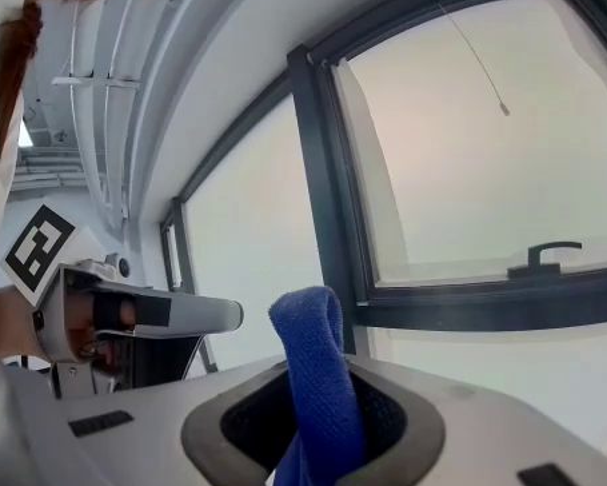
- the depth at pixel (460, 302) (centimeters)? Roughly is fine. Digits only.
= 34
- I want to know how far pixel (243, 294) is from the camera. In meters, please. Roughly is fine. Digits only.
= 1.10
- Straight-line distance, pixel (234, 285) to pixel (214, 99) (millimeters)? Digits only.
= 977
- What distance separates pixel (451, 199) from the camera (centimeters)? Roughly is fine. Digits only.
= 41
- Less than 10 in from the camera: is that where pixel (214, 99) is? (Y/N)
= N
